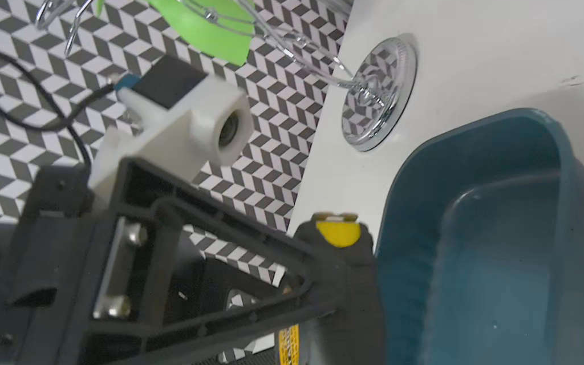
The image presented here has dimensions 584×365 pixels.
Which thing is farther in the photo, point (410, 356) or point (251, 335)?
point (410, 356)

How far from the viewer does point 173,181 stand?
129 mm

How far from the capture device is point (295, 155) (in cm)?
72.7

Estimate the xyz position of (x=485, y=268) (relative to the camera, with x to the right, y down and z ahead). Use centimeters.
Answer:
(14.6, 6.1, 26.5)

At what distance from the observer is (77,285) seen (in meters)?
0.114

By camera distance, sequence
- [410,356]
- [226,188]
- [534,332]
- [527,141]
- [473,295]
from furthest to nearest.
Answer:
[226,188] > [410,356] > [473,295] > [527,141] > [534,332]

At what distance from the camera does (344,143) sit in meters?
0.565

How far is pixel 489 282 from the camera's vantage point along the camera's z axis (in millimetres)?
256

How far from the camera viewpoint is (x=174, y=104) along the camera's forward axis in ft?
0.628

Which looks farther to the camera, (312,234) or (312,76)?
(312,76)

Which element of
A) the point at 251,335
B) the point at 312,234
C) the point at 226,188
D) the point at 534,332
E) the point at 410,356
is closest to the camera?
the point at 251,335

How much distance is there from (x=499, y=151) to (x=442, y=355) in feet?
0.497

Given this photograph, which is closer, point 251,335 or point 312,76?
point 251,335

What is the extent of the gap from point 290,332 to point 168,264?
0.062 meters

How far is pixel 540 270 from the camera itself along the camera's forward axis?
0.735ft

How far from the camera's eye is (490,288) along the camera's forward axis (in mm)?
253

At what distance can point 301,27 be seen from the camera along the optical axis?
73.1 centimetres

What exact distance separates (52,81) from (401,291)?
1.790ft

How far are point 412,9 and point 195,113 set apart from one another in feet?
1.396

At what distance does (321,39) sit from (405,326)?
22.39 inches

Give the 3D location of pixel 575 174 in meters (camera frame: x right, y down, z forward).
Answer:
(0.142, -0.004, 0.173)

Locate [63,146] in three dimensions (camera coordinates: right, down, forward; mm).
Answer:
(-311, -41, 599)

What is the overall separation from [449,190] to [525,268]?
0.097 metres
